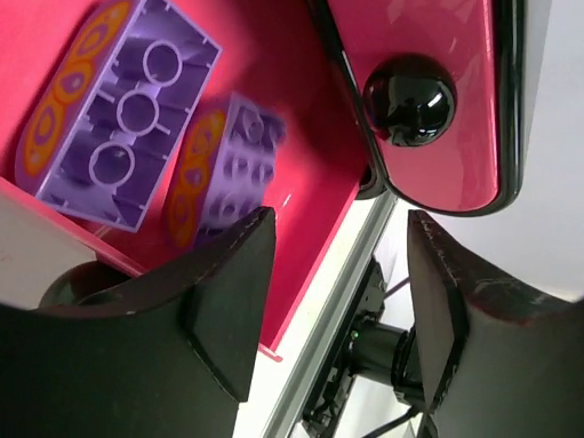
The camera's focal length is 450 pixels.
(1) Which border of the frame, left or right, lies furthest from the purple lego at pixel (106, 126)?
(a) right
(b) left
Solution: (a) right
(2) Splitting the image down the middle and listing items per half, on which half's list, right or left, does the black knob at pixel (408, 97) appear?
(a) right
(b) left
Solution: (a) right
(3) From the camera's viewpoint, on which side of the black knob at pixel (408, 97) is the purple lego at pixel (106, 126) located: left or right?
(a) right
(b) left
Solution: (b) left
